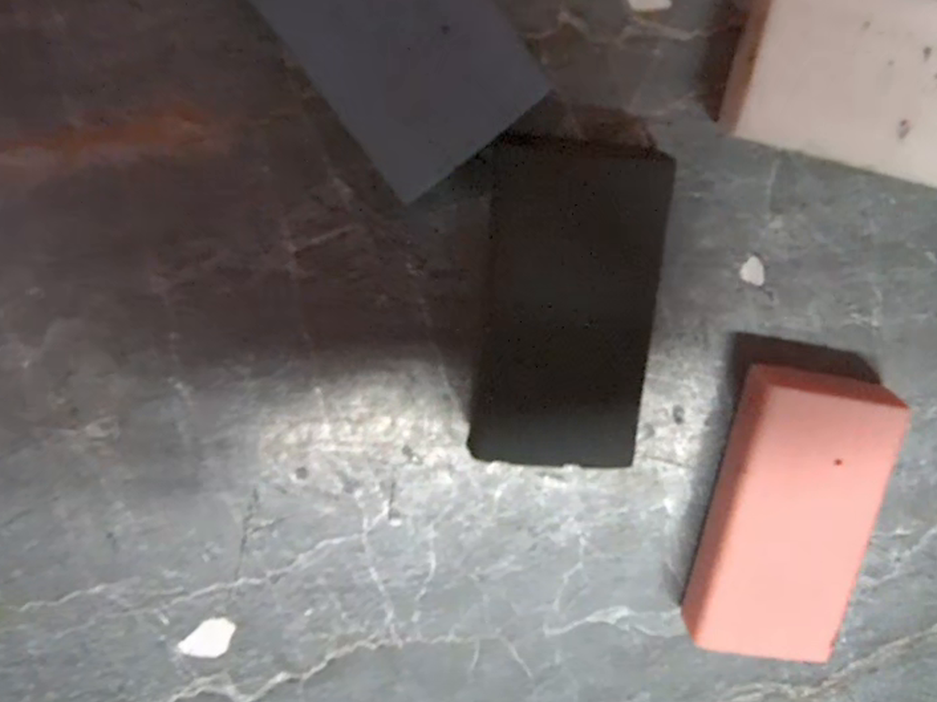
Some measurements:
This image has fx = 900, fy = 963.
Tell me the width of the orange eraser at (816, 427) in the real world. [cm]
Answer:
around 2.7 centimeters
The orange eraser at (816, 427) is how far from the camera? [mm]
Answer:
around 138 millimeters
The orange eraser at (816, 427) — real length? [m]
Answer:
around 0.046 meters
